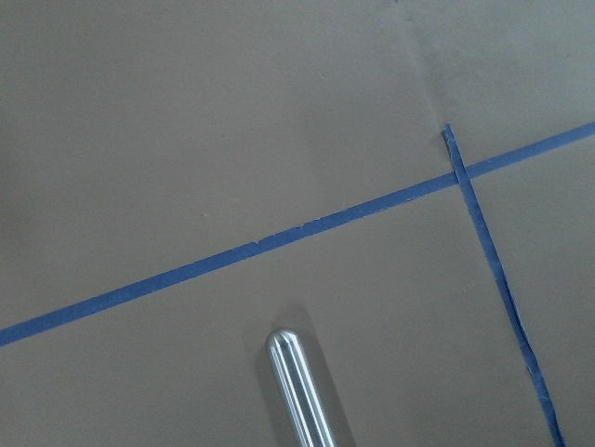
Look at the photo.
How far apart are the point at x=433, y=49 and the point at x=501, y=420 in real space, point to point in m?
0.288
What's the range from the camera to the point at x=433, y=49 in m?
0.342
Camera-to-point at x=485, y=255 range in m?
0.332
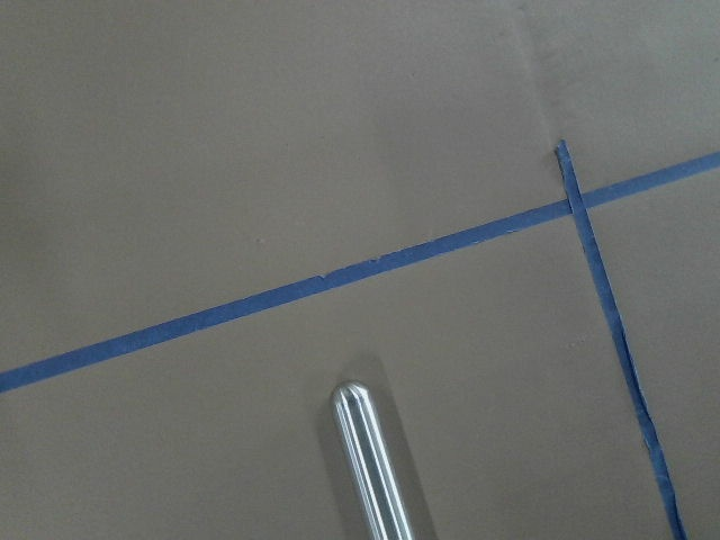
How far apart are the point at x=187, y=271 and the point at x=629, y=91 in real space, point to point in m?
0.301
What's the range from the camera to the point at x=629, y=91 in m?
0.342
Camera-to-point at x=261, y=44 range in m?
0.304
